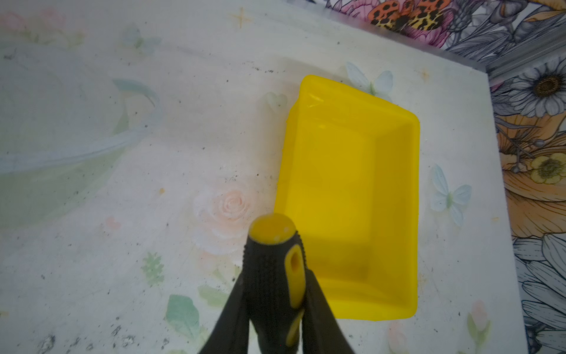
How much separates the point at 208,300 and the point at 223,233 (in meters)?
0.07

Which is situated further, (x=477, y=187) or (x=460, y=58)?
(x=460, y=58)

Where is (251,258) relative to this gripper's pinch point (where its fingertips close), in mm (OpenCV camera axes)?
(-8, -23, -27)

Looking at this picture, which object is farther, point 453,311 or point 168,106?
point 453,311

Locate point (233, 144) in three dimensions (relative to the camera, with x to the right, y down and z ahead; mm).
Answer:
(-61, -35, 279)

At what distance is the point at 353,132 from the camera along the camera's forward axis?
33.2 centimetres

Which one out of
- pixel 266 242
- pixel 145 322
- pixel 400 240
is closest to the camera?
pixel 266 242

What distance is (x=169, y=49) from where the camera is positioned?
0.28 metres

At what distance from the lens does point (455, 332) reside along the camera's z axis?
33.3cm

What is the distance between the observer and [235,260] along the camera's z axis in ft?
0.84

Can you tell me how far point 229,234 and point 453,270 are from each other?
1.307 feet

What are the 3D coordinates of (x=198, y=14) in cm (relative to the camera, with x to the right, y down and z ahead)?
(-11.7, -21.9, 29.7)

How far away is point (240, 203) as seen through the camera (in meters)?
0.27

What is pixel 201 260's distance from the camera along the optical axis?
0.803 feet

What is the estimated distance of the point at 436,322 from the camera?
0.33 m

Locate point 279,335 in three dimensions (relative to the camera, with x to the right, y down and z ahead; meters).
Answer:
(0.001, 0.048, 0.061)

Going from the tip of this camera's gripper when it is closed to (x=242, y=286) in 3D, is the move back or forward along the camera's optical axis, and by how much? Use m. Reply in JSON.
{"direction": "back", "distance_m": 0.023}

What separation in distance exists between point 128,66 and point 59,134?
0.11m

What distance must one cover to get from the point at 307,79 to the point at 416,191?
0.642 ft

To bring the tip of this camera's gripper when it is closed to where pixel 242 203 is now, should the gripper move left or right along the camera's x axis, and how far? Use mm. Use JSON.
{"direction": "left", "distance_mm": 46}

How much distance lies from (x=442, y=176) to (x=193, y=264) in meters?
0.46

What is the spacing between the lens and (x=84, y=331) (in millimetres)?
205

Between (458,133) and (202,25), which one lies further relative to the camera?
(458,133)

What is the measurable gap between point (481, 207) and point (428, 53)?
331mm

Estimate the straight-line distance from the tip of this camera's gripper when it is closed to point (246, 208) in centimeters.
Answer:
18.0

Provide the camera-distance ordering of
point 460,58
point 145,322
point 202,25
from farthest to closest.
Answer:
point 460,58, point 202,25, point 145,322

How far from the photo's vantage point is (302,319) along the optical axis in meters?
0.07
